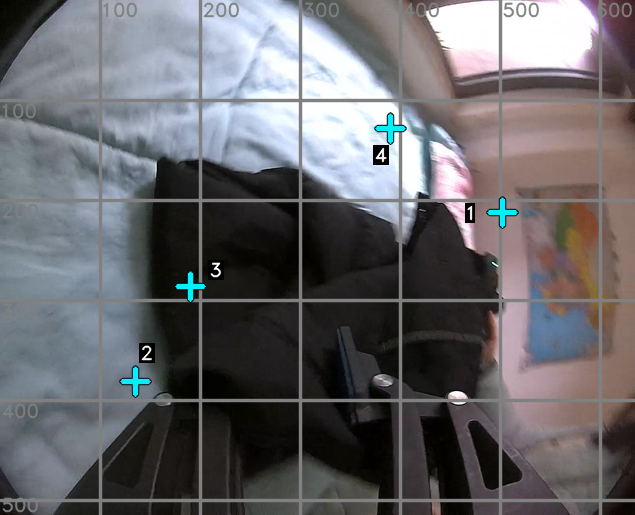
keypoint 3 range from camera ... 16.0 cm
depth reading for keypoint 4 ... 61.3 cm
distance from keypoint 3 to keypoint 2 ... 8.9 cm
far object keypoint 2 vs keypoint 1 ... keypoint 1
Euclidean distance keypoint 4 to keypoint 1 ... 78.8 cm
